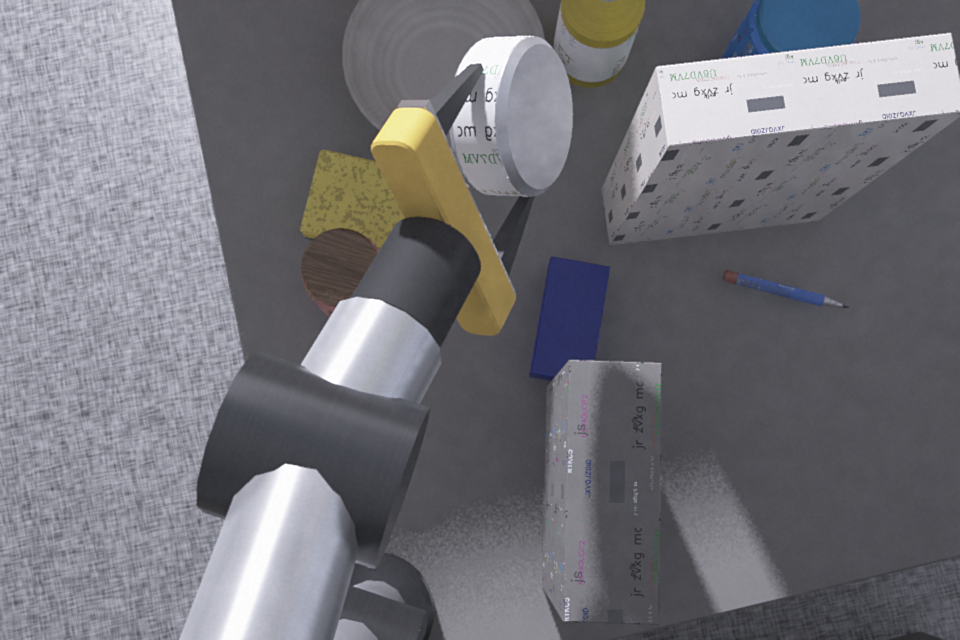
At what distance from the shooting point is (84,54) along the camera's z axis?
5.617 feet

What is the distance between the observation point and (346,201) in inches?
36.58

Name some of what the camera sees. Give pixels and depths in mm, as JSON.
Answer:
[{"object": "box", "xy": [569, 315], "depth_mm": 908}, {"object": "pen", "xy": [780, 289], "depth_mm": 937}]

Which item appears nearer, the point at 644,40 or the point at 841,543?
the point at 841,543

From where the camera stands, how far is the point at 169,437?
1.631 meters

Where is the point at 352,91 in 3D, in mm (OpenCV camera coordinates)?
(-107, -192, 927)

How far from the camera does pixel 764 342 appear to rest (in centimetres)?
94.0

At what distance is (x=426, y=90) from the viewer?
96.6 centimetres

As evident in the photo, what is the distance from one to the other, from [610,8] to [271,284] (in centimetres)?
36.2

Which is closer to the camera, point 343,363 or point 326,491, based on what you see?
point 326,491

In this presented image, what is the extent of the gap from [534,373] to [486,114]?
0.373 metres

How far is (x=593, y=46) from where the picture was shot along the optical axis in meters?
0.879

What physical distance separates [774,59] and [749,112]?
0.037 metres

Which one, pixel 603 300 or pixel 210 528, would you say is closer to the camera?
pixel 603 300

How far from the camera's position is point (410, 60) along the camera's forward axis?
96.9cm

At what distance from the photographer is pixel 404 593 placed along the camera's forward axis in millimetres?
876

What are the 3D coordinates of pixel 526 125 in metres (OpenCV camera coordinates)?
(0.024, -0.102, 0.580)

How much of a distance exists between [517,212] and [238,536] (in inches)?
10.39
